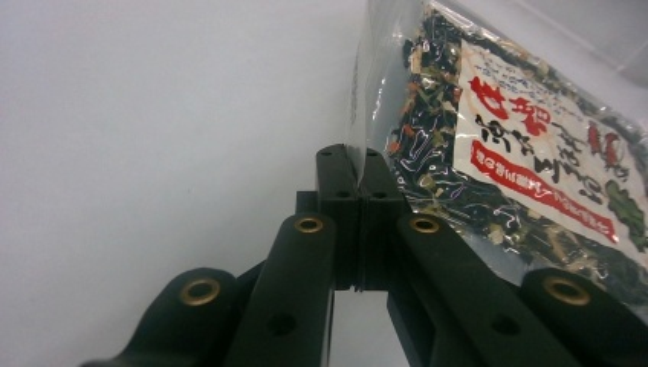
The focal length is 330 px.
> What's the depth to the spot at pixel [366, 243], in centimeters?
~8.5cm
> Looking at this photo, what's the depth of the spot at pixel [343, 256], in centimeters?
~8.8cm
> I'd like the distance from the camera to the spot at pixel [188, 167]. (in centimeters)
~13.4cm
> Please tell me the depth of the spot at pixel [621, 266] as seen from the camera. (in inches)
~4.6in
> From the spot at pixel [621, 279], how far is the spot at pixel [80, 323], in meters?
~0.175m
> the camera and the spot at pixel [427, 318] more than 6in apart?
no
